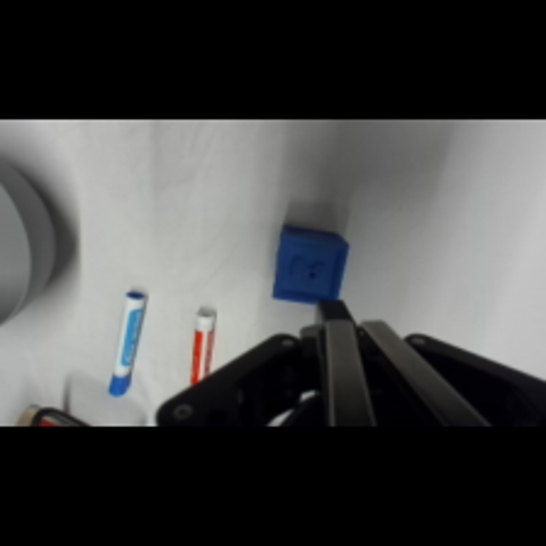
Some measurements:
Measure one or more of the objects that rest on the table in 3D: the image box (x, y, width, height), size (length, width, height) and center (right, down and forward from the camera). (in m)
blue cube: [273, 227, 76, 78], [0.057, 0.052, 0.050], [0.030, -0.009, 0.255] m
blue marker: [110, 292, 36, 105], [0.119, 0.019, 0.015], [-0.148, 0.074, 0.305] m

